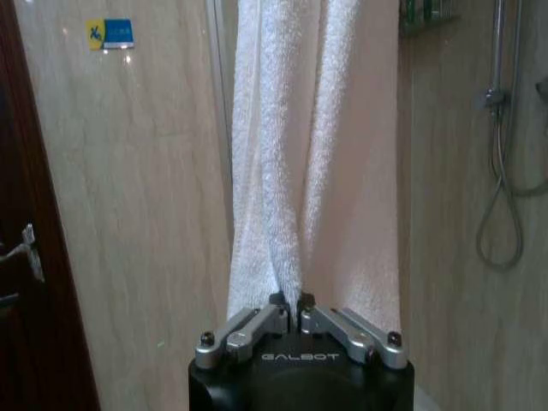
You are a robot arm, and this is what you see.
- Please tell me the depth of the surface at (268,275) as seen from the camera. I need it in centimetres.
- 20.1 cm.
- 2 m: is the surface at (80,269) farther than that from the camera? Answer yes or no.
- No.
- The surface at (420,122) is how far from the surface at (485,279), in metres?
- 0.516 m.
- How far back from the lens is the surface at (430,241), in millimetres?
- 1172 mm.
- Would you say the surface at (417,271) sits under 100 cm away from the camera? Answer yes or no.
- No.
